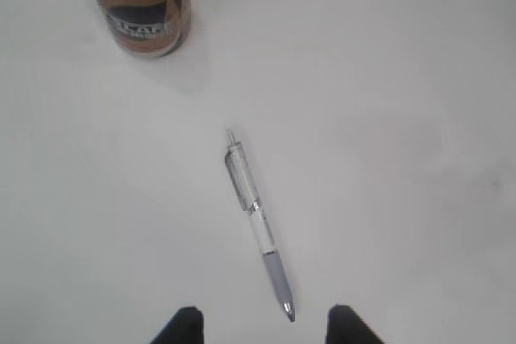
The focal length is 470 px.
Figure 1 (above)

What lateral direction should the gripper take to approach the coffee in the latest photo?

Left.

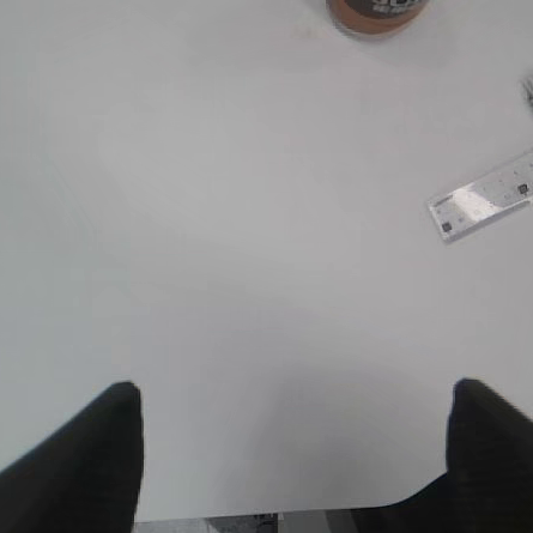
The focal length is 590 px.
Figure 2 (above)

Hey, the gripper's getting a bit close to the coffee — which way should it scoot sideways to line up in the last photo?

Right.

